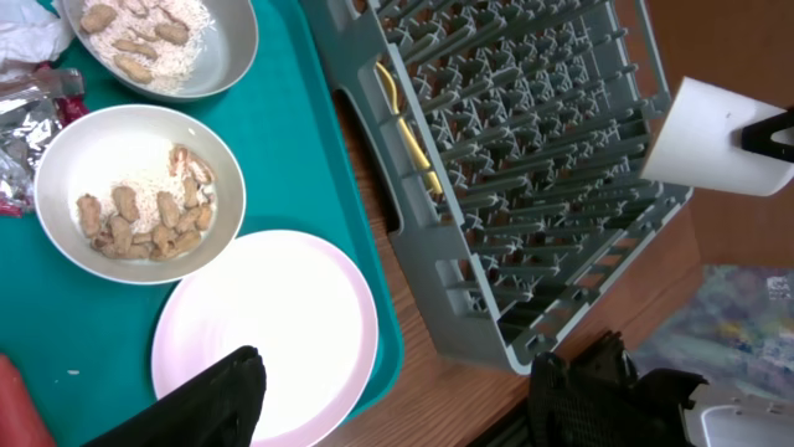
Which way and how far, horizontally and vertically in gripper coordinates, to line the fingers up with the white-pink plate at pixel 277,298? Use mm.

left: 105 millimetres; down: 140 millimetres

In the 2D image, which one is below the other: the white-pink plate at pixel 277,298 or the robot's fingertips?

the robot's fingertips

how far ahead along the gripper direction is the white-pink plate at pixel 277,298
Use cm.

about 21.5 centimetres

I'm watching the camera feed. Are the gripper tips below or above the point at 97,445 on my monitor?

above

